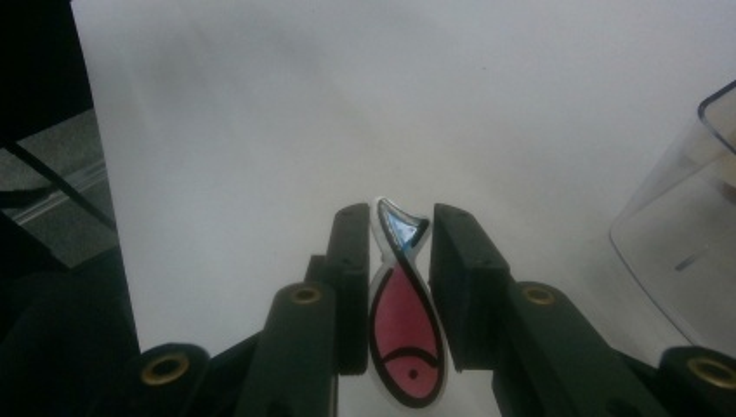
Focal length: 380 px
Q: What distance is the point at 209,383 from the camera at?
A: ~0.059 meters
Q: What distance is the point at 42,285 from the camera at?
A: ~0.233 meters
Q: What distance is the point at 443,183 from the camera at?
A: ~0.180 meters
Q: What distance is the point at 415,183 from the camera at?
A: ~0.182 meters
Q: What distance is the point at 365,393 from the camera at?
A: ~0.137 meters
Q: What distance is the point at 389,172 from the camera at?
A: ~0.188 meters
